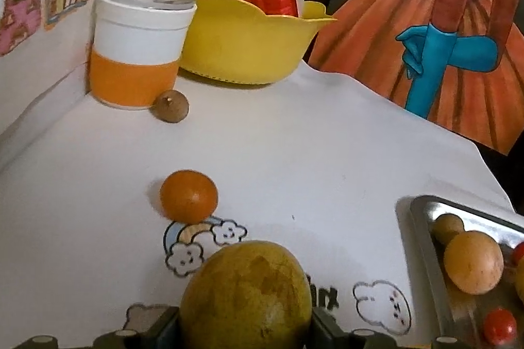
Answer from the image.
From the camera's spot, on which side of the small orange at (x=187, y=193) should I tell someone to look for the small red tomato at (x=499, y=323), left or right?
right
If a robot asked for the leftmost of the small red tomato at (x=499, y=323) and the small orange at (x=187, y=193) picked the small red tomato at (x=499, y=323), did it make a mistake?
yes
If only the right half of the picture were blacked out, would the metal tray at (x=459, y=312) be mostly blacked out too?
yes
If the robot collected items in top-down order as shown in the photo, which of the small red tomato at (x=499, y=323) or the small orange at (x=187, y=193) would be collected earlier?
the small orange
